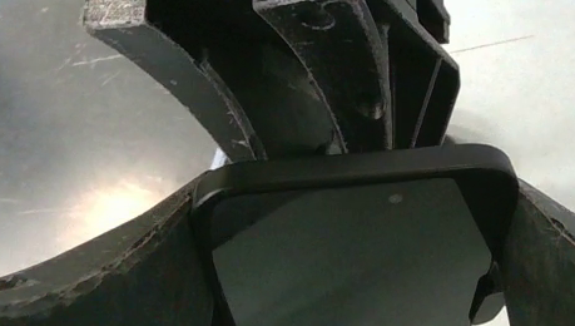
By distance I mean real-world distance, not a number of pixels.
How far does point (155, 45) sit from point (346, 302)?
7.9 centimetres

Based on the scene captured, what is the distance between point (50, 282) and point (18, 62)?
504 millimetres

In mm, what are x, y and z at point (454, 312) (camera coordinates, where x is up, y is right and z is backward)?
(-41, 45, -145)

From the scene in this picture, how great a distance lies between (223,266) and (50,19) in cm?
48.1

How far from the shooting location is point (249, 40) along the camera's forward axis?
14.9 centimetres

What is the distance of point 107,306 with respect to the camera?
0.083 metres

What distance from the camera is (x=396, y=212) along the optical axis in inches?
4.55

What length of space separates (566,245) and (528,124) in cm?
28.1

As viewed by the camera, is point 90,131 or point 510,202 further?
point 90,131

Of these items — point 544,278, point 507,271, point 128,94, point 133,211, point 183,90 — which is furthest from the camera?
point 128,94

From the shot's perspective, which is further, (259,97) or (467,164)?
(259,97)

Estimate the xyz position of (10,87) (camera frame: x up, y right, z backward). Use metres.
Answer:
(0.070, -0.247, -0.520)

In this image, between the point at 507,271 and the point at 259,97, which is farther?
the point at 259,97

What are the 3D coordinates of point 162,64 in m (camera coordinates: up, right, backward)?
(0.025, -0.032, -0.143)

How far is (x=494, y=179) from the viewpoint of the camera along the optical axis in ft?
0.360

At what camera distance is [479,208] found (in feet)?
0.380

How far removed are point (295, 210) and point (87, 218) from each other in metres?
0.365

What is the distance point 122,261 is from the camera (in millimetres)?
92

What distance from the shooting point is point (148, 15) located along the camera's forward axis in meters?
0.126

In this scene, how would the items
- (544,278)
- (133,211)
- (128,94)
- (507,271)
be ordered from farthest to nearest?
(128,94) → (133,211) → (507,271) → (544,278)

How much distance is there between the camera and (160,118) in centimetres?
44.8

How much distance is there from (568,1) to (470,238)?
0.311 meters

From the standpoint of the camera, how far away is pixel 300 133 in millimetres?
168
